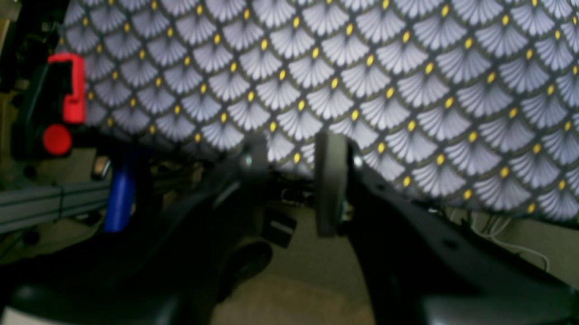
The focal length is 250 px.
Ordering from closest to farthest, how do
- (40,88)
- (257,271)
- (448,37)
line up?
(448,37) → (40,88) → (257,271)

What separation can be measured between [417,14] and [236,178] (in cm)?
16.6

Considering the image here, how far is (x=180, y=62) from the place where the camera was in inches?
7.57

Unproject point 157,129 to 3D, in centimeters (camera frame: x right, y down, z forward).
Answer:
(-10.9, -2.9, 19.6)

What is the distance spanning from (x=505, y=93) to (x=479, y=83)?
0.055 ft

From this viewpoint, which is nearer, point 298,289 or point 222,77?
point 222,77

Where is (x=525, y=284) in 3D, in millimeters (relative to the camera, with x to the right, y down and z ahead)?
(46, 24, 48)

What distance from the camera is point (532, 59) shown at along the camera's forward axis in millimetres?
154

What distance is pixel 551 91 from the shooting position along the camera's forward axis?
153 millimetres

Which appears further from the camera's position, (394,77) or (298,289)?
(298,289)

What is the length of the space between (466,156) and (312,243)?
0.943 meters

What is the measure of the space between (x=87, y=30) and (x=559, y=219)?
0.381 meters

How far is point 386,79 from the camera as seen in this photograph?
0.168m

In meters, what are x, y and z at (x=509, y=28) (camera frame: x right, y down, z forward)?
(0.138, -0.088, 0.156)

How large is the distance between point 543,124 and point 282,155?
0.563 ft

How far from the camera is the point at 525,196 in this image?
15.7 centimetres

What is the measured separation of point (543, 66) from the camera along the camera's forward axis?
15.3cm

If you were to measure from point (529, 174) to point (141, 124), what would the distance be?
282 millimetres

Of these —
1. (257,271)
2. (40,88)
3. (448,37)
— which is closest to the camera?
(448,37)

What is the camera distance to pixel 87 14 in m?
0.206

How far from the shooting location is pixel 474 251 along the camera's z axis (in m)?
0.059

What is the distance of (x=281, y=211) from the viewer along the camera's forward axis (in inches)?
41.84

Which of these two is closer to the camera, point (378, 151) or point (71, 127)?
point (378, 151)
